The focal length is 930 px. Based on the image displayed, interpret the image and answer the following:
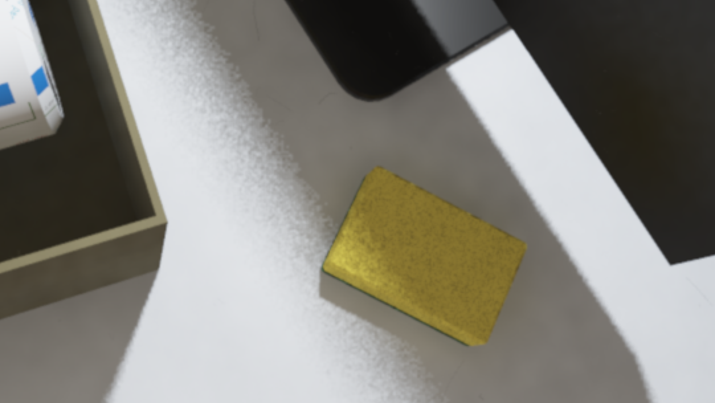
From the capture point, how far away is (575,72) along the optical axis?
0.535 m

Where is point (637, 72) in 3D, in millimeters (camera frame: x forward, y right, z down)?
(489, 143, -66)

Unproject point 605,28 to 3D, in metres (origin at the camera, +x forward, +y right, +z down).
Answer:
(0.492, 0.128, -0.089)

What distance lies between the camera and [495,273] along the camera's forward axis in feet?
1.944

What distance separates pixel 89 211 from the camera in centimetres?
56.9

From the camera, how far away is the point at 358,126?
0.623m

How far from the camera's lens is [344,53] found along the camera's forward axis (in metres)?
0.620

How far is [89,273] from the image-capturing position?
0.487 metres

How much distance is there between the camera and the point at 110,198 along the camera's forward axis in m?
0.574

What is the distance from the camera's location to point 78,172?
1.877 feet

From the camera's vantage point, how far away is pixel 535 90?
0.658 metres

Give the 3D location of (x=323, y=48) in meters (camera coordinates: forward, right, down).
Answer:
(0.618, -0.023, -0.101)
